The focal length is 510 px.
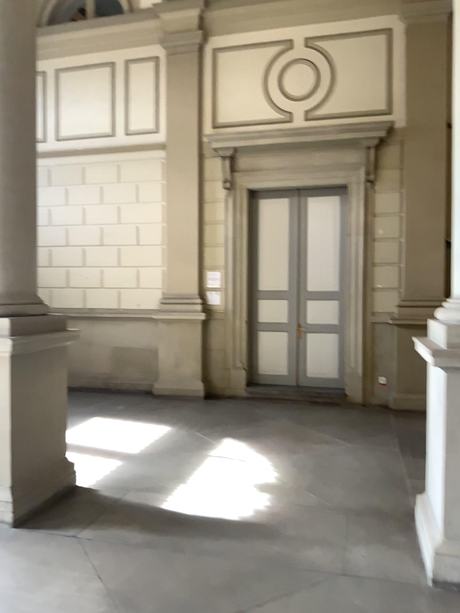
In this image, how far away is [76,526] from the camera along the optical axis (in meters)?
3.54

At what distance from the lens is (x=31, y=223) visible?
12.9 feet

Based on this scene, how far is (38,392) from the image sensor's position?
12.8 ft

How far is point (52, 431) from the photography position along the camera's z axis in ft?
13.5

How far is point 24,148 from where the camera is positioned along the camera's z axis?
3.88 metres

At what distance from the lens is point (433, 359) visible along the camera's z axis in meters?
2.89

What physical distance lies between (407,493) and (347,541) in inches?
39.3

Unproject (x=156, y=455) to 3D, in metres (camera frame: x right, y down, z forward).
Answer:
(-0.71, 1.51, 4.98)

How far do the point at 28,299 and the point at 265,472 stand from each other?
253cm

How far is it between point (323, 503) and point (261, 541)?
80 centimetres

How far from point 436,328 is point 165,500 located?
2468mm

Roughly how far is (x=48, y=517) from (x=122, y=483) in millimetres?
750

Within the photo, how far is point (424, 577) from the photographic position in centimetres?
292

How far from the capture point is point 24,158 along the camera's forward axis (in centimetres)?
388

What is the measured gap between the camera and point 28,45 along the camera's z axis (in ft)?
12.8

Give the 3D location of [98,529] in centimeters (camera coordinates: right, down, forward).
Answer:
(-90, 158, 351)

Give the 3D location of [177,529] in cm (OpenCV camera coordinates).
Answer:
(-36, 157, 351)
